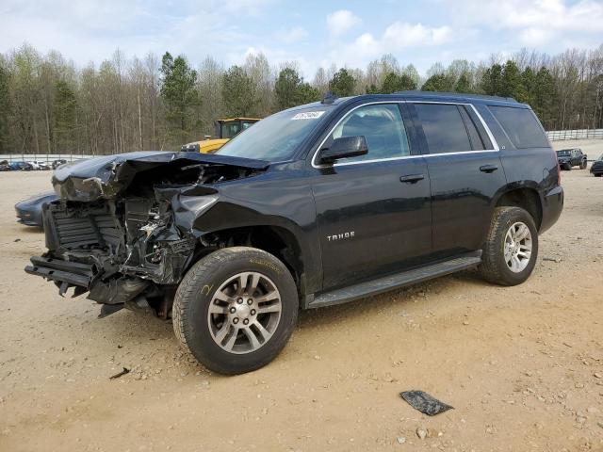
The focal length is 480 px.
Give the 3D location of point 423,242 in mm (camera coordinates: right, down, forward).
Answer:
(1083, 146, 4277)

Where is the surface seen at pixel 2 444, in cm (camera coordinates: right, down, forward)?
(-167, 122, 269)

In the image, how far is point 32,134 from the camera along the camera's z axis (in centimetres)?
6800

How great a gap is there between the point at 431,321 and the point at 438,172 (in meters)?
1.33

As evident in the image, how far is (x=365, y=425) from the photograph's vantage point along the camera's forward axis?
2730 mm

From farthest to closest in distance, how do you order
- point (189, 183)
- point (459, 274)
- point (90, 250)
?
point (459, 274) > point (90, 250) > point (189, 183)

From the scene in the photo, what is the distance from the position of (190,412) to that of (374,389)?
117 centimetres

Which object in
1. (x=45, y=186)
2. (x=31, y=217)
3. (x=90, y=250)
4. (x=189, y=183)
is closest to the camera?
(x=189, y=183)

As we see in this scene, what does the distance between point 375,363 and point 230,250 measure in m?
1.33

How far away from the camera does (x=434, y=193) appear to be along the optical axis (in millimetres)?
4285

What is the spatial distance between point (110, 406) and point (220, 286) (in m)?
1.01

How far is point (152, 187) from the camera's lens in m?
3.69

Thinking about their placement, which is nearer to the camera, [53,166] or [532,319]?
[532,319]

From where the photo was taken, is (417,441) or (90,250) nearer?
(417,441)

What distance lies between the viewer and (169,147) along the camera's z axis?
56969mm

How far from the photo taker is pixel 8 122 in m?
64.8

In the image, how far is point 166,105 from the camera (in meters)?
55.2

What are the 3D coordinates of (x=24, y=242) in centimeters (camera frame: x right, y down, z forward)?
(-507, 30, 881)

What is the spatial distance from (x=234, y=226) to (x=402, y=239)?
1.55m

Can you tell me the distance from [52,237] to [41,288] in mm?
1650

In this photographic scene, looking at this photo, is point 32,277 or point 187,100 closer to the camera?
point 32,277

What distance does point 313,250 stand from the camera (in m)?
3.63

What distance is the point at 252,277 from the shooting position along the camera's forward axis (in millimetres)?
3330
